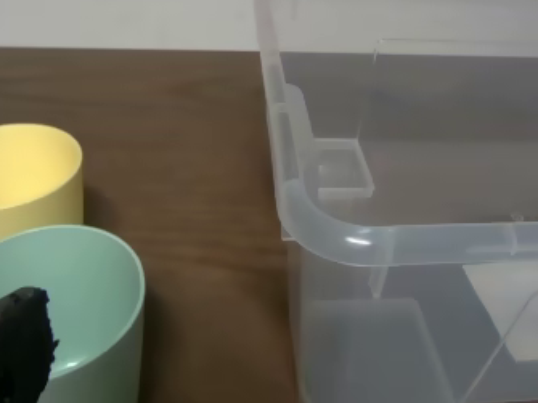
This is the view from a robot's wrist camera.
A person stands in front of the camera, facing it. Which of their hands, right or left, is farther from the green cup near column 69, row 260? left
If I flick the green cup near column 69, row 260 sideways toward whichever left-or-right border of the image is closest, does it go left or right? left
